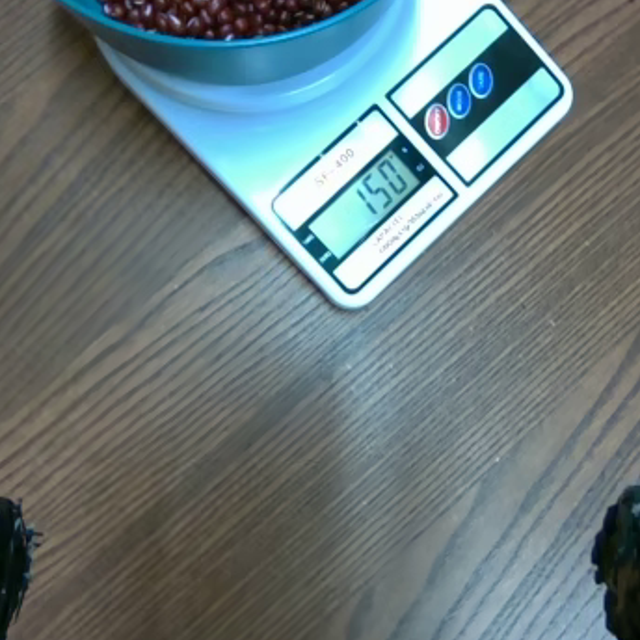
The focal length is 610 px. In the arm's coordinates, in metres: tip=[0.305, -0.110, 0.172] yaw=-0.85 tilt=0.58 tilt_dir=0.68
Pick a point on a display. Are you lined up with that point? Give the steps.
Display: pixel (384, 185)
Where the gripper would land: (316, 443)
Gap right in the image ≈ 0.029 m
Gap up in the image ≈ 0.115 m
Image right, in the arm's axes = (cos(yaw), sin(yaw)) = (cos(-0.85), sin(-0.85)) = (0.660, -0.751)
Image up, in the arm's axes = (-sin(yaw), cos(yaw)) = (0.751, 0.660)
Move = gap right · image right + gap up · image up = 0.029 · (0.660, -0.751) + 0.115 · (0.751, 0.660) = (0.106, 0.054) m
Target = tip + move = (0.305, -0.110) + (0.106, 0.054) = (0.411, -0.056) m
Distance to move = √(0.106² + 0.054²) = 0.119 m
Lined up (within 0.02 m)? 0.119 ≥ 0.02, so no
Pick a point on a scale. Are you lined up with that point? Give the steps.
Scale: pixel (354, 149)
Where the gripper would land: (316, 443)
Gap right in the image ≈ 0.015 m
Gap up in the image ≈ 0.129 m
Image right, in the arm's axes = (cos(yaw), sin(yaw)) = (cos(-0.85), sin(-0.85)) = (0.660, -0.751)
Image up, in the arm's axes = (-sin(yaw), cos(yaw)) = (0.751, 0.660)
Move = gap right · image right + gap up · image up = 0.015 · (0.660, -0.751) + 0.129 · (0.751, 0.660) = (0.107, 0.074) m
Target = tip + move = (0.305, -0.110) + (0.107, 0.074) = (0.412, -0.036) m
Distance to move = √(0.107² + 0.074²) = 0.130 m
Lined up (within 0.02 m)? 0.130 ≥ 0.02, so no
